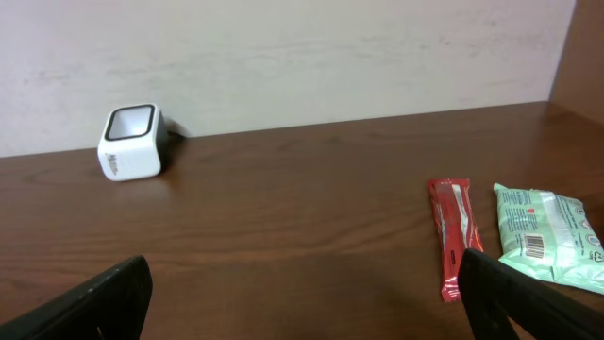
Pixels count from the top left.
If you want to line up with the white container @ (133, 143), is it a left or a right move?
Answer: Left, that's it.
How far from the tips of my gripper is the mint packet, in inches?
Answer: I'd put it at 11.8in.
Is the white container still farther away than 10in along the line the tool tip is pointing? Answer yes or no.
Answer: Yes.
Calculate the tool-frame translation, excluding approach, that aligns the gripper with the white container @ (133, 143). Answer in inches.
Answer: Move 9.8in to the left and 3.2in down.
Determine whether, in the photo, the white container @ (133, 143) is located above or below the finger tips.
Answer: The white container @ (133, 143) appears above the finger tips in the photo.
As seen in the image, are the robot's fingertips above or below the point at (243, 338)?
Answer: The robot's fingertips appear above the point at (243, 338) in the image.
